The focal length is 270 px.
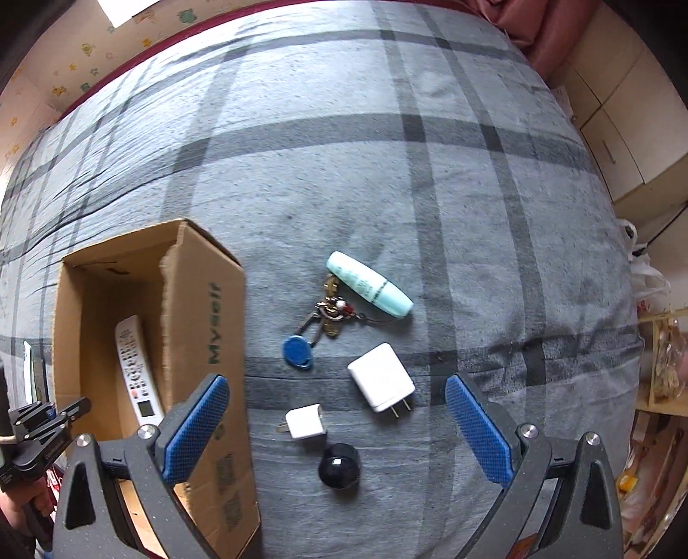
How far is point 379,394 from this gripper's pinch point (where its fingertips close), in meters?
0.104

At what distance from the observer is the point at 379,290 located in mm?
233

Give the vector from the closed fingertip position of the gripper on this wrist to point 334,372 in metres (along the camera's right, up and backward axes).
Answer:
(-0.006, -0.034, -0.113)

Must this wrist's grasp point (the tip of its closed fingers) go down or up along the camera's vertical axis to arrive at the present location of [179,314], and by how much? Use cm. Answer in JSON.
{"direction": "up", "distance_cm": 2.6}

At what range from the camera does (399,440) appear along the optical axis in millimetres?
224

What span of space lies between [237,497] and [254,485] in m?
0.045

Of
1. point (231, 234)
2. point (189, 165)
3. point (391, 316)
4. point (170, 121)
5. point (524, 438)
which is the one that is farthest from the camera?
point (170, 121)

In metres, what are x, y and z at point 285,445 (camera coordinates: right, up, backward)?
(-0.054, -0.147, -0.230)

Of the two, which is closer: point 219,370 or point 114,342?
point 219,370

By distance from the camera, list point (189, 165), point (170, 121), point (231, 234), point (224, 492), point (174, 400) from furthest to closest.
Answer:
point (170, 121)
point (189, 165)
point (231, 234)
point (224, 492)
point (174, 400)

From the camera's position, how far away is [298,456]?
0.227m

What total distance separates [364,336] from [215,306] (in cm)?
13.7

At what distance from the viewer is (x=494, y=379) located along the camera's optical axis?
223 millimetres

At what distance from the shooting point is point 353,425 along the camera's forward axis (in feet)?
0.758

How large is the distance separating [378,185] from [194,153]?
0.266 metres

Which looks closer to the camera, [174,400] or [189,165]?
[174,400]

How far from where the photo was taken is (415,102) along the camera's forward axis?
0.942ft

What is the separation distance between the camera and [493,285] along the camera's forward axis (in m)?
0.240

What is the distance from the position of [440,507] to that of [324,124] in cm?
47.3

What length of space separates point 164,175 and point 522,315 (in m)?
0.497

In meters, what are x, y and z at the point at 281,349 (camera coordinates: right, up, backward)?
(-0.056, -0.050, -0.248)

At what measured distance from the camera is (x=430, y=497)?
0.205 meters

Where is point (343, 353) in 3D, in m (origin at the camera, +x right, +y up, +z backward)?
(0.004, -0.052, -0.245)

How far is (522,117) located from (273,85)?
0.405 metres

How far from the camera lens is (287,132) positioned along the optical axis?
0.290 metres

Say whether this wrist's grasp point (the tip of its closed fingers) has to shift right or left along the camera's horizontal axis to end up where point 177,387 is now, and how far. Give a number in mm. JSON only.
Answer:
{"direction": "left", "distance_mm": 104}

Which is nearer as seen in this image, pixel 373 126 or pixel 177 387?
pixel 177 387
